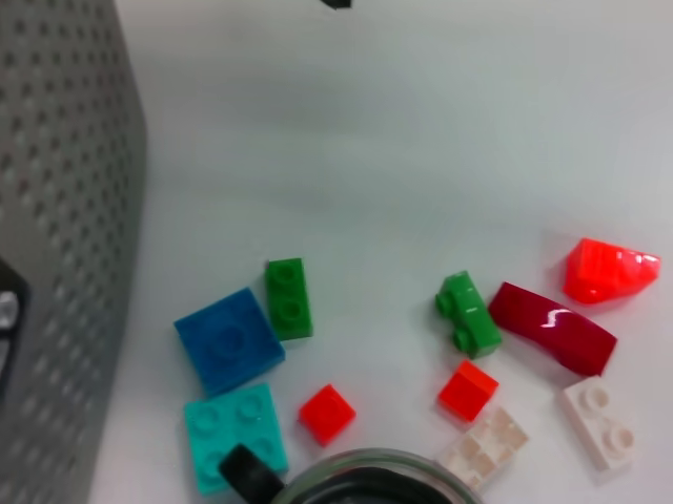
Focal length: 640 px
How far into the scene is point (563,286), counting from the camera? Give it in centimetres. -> 26.7 cm
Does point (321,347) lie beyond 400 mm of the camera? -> no
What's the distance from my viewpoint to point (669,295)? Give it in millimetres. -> 267 mm
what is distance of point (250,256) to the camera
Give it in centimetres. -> 26.5 cm
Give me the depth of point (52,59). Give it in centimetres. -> 16.4 cm
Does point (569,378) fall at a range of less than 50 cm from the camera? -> yes
